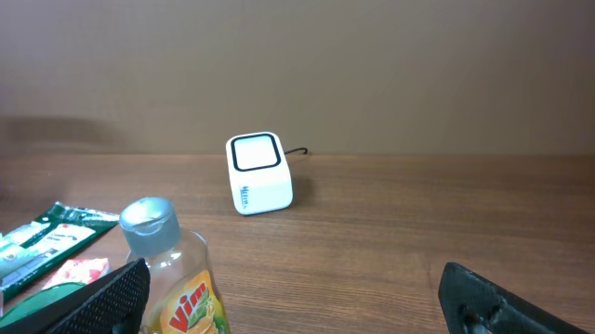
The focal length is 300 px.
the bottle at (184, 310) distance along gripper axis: 6.3 centimetres
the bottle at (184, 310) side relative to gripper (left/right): left
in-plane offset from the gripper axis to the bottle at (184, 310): left: 7.0 centimetres and down: 9.2 centimetres
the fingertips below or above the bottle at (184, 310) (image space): above
